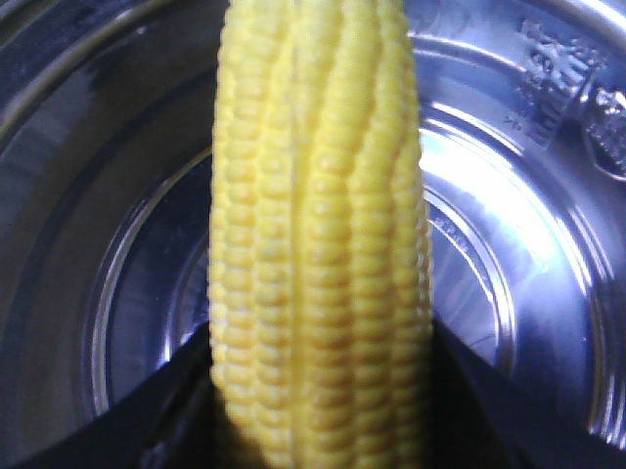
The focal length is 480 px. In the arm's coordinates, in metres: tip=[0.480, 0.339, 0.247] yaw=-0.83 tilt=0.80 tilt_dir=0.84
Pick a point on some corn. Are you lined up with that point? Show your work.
Corn: at (318, 243)
Where the gripper would land if lowered straight down: (322, 355)
Gap right in the image ≈ 0.004 m
Gap up in the image ≈ 0.011 m
Image right, in the arm's axes = (cos(yaw), sin(yaw)) = (cos(-0.83), sin(-0.83)) = (0.675, -0.738)
Image up, in the arm's axes = (-sin(yaw), cos(yaw)) = (0.738, 0.675)
Move = gap right × image right + gap up × image up = 0.004 × (0.675, -0.738) + 0.011 × (0.738, 0.675) = (0.011, 0.004) m
Target = tip + move = (0.480, 0.339) + (0.011, 0.004) = (0.491, 0.343) m
Length of the move = √(0.011² + 0.004²) = 0.012 m
Lined up (within 0.02 m)? 0.012 < 0.02, so yes
